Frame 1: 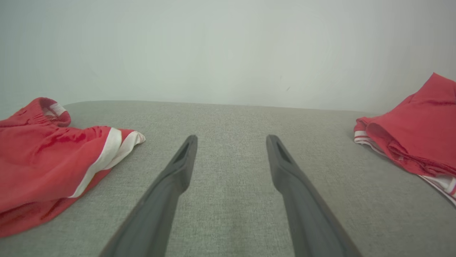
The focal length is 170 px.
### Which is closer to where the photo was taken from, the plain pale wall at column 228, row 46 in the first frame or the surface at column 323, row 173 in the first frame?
The surface at column 323, row 173 in the first frame sits closer.

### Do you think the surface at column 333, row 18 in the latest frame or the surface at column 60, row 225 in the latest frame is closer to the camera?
The surface at column 60, row 225 in the latest frame is nearer.

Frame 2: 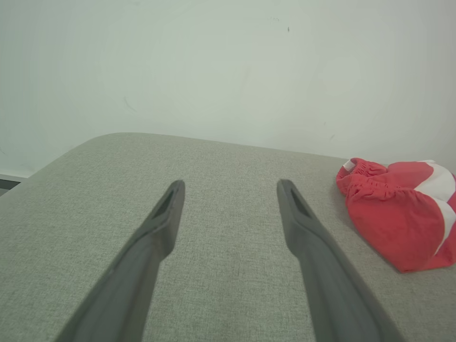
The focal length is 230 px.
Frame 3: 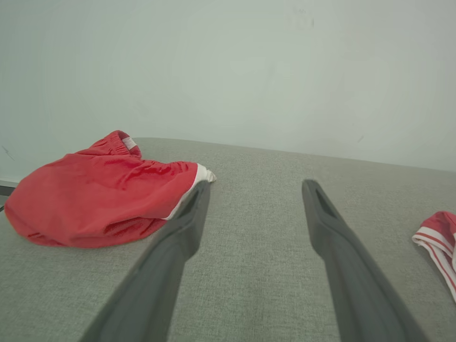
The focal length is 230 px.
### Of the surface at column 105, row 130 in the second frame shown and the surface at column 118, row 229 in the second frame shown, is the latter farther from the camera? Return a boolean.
false

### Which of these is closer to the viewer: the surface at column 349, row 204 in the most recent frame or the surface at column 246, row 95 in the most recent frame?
The surface at column 349, row 204 in the most recent frame.

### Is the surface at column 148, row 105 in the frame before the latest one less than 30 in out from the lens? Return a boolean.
true

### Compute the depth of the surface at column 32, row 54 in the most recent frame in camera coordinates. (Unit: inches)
The surface at column 32, row 54 in the most recent frame sits about 24 in away.

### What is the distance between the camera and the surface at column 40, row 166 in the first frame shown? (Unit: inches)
The camera is 6 in from the surface at column 40, row 166 in the first frame shown.

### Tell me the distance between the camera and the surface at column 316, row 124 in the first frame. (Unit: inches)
It's 13 in away.

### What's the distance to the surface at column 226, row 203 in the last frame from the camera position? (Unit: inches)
Approximately 11 in.

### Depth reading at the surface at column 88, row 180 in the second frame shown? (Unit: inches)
It's 13 in away.

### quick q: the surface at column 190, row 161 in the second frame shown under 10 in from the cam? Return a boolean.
false

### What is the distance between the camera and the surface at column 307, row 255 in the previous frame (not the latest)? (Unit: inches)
It's roughly 3 in from the lens.

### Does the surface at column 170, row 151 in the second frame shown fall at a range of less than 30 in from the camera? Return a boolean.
true

